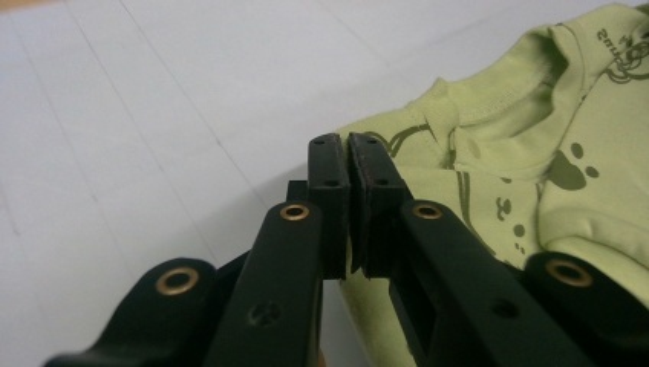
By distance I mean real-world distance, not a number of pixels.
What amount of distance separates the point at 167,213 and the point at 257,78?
0.098 meters

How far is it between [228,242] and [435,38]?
0.682 feet

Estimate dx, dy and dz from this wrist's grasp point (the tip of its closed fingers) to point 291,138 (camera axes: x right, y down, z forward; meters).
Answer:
(-0.023, -0.020, 0.074)

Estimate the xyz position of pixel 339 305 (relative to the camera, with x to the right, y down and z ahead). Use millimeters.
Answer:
(6, 51, 139)

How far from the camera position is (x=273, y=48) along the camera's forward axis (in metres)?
0.218

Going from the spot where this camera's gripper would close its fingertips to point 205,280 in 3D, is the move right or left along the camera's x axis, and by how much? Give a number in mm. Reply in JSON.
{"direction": "left", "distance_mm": 27}

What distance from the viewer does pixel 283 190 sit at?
0.164 m

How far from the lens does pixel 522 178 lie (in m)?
0.164

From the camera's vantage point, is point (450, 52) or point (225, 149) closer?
point (225, 149)

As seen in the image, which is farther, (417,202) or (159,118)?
(159,118)

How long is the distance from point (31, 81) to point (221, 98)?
102mm

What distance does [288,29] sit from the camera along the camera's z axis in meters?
0.230

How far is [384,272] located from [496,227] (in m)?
0.084

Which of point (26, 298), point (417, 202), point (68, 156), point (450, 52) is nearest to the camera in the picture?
point (417, 202)

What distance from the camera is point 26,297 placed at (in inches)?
4.98

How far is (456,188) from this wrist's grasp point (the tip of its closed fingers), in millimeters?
74

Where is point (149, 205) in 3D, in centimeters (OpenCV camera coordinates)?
(-8.1, 1.0, 15.2)

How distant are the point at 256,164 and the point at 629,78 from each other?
0.654 ft

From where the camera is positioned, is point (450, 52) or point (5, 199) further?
point (450, 52)

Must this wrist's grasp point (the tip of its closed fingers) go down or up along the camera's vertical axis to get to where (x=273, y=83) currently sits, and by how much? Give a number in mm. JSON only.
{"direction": "up", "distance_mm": 56}

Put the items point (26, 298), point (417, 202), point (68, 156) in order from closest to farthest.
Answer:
point (417, 202)
point (26, 298)
point (68, 156)

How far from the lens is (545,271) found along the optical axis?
0.062 meters

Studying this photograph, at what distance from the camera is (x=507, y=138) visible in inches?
7.01

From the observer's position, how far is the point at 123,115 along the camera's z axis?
6.93 inches

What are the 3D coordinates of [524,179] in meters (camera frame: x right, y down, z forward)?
(0.098, -0.002, 0.163)

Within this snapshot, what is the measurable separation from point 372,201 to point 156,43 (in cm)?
19.4

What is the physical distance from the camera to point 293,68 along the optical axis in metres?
0.210
